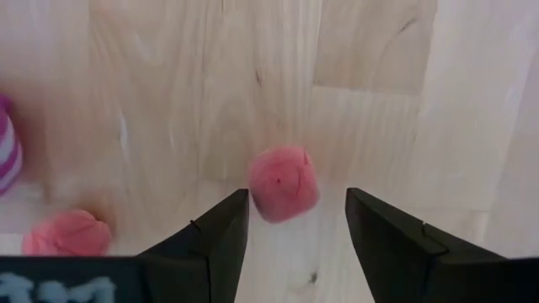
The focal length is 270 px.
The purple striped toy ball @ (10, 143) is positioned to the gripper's left.
